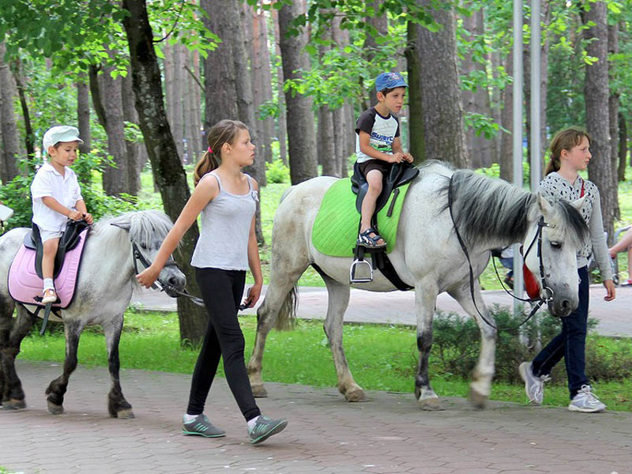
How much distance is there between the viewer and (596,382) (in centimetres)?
912

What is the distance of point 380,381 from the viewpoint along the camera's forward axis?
9.36 m

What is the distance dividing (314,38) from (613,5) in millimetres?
10044

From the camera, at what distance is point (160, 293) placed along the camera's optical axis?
17.9 metres

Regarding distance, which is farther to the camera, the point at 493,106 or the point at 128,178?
the point at 493,106

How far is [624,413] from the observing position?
7508 mm

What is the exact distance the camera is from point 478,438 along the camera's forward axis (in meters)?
6.56

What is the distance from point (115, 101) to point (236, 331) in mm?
15884

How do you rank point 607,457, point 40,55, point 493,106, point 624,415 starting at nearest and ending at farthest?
point 607,457, point 624,415, point 40,55, point 493,106

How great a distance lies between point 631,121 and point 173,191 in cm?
3697

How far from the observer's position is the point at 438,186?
808cm

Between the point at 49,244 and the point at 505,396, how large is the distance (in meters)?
4.18

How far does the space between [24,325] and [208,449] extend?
112 inches

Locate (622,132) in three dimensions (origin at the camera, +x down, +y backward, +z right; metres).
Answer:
(-4.79, -43.22, 14.05)

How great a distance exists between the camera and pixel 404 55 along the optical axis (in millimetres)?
15727

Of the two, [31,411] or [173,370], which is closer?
[31,411]

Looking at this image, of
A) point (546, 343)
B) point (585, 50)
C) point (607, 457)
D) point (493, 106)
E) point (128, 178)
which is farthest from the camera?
point (493, 106)

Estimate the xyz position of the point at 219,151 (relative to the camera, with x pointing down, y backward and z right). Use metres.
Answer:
(-0.59, -6.52, -0.67)

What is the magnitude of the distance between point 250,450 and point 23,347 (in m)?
6.94

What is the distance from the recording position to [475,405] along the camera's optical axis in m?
7.65

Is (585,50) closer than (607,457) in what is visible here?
No

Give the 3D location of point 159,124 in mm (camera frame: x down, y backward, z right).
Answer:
(-1310, -10984, -1816)

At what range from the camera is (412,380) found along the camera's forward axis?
9484 mm
